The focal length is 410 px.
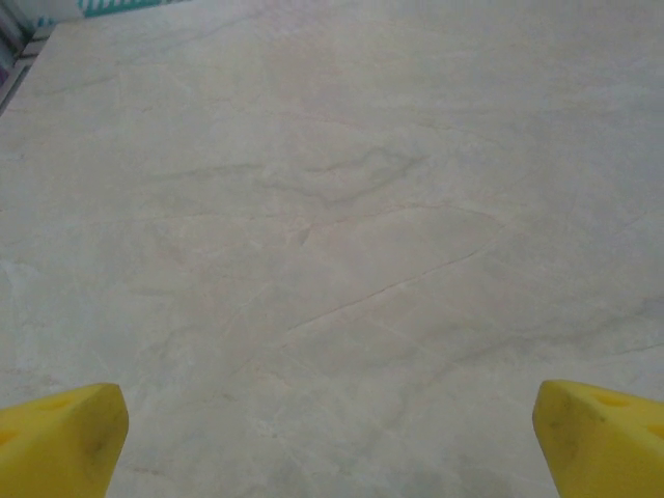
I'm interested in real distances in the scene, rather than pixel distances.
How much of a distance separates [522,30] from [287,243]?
0.748 ft

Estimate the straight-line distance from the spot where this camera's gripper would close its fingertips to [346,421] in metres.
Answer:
0.083

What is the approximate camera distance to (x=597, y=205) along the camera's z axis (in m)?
0.202

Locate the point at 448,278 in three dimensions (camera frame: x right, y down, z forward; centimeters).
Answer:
(5.8, 1.3, 19.4)

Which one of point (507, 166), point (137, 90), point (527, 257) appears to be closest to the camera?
point (527, 257)

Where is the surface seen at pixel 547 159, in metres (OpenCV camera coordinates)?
(0.121, -0.050, 0.222)

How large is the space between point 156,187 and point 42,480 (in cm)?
21.4

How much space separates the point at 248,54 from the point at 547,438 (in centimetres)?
32.3

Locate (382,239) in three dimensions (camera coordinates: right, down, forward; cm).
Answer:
(2.9, -0.6, 21.1)

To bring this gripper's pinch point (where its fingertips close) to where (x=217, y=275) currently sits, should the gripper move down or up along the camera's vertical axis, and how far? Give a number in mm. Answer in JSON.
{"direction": "up", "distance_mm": 22}

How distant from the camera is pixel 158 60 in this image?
1.105ft

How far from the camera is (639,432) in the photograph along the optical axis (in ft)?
0.219

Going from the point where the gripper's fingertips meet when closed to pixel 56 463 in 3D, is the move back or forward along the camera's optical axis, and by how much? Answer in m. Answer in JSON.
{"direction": "back", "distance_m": 0.022}

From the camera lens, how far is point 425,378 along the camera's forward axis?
17.2cm

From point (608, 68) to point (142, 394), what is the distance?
0.323 metres

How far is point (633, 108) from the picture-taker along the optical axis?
231 millimetres

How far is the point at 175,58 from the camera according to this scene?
334 millimetres

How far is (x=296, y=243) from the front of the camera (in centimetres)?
21.8

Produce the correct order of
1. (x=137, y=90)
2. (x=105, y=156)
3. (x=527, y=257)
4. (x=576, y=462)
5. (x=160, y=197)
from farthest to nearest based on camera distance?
(x=137, y=90) > (x=105, y=156) > (x=160, y=197) > (x=527, y=257) > (x=576, y=462)

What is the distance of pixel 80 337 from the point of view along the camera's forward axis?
0.684ft

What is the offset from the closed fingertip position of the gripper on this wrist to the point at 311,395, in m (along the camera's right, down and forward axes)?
(-0.007, 0.028, 0.083)

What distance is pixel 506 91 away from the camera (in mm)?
254

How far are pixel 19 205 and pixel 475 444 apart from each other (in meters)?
0.304

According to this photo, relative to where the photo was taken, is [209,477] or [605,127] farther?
[605,127]

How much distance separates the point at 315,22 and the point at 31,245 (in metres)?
0.265

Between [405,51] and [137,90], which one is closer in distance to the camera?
[405,51]

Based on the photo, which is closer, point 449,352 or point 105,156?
point 449,352
